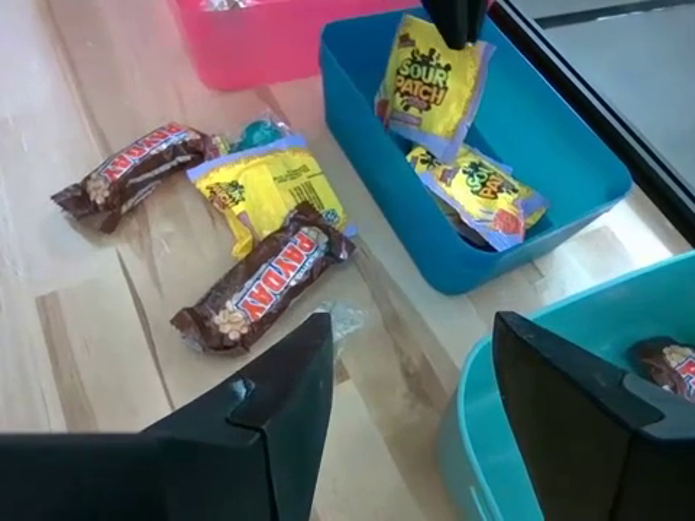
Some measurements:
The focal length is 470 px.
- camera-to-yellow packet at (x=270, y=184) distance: 11.6 inches
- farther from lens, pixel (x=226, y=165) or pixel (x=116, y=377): Pixel (x=226, y=165)
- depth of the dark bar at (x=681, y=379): 9.7 inches
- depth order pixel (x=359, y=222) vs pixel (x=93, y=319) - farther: Pixel (x=359, y=222)
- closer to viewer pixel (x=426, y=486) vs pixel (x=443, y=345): Pixel (x=426, y=486)
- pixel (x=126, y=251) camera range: 10.9 inches
